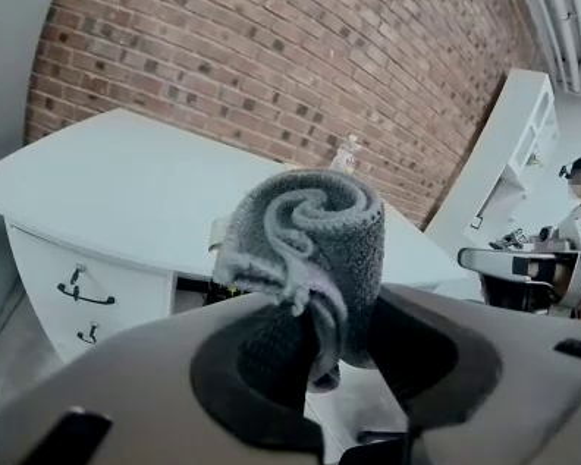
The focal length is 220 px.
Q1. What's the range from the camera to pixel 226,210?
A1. 470 mm.

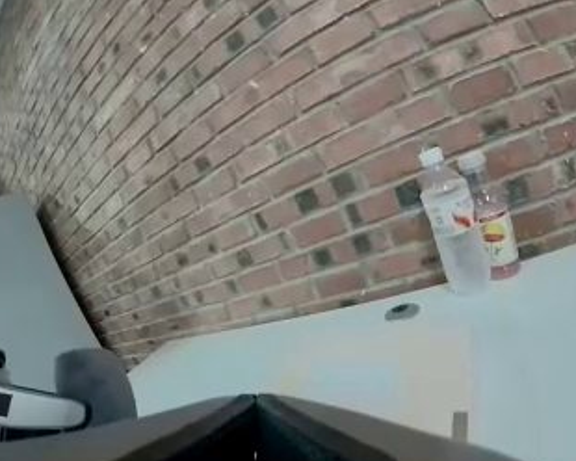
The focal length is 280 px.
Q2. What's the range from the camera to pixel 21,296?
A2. 721 mm.

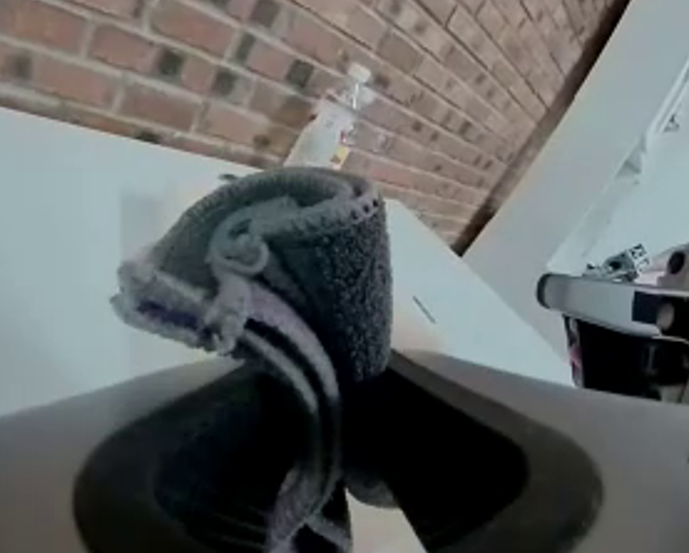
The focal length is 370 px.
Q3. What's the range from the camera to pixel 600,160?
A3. 1008 mm.

